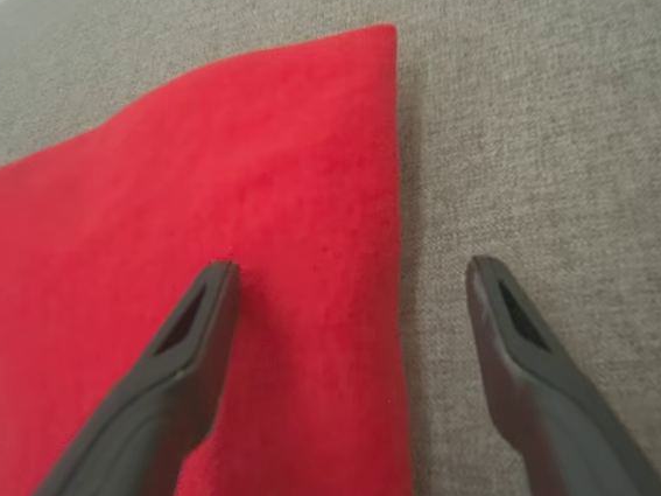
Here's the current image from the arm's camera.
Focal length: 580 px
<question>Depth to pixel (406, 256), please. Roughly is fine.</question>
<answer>From the lens, pixel (406, 256) is about 13 cm away.</answer>
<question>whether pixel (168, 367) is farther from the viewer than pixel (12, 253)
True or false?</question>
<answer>False.</answer>
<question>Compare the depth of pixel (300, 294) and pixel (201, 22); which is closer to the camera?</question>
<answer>Measured from the camera, the closer of pixel (300, 294) and pixel (201, 22) is pixel (300, 294).</answer>
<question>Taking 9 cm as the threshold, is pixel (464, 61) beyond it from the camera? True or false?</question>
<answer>True.</answer>
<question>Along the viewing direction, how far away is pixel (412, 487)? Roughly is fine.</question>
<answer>Pixel (412, 487) sits 11 cm from the camera.</answer>
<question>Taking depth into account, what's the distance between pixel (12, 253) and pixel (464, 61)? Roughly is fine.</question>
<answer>The segment joining pixel (12, 253) and pixel (464, 61) has a length of 13 cm.</answer>
